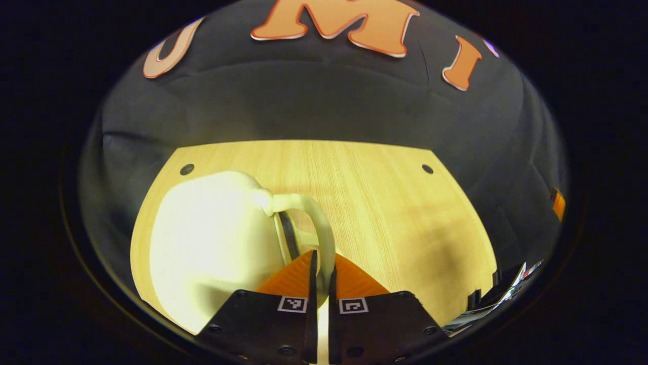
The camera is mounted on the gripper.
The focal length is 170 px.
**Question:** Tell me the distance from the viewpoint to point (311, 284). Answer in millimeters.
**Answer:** 85 millimeters.

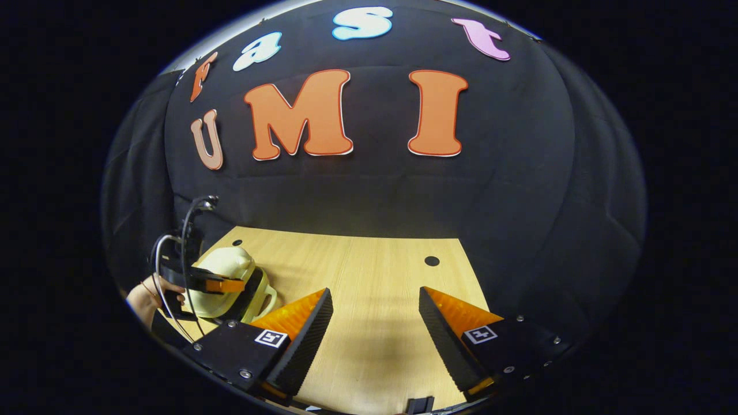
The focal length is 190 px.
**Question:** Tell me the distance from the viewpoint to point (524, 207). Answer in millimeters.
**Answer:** 517 millimeters.

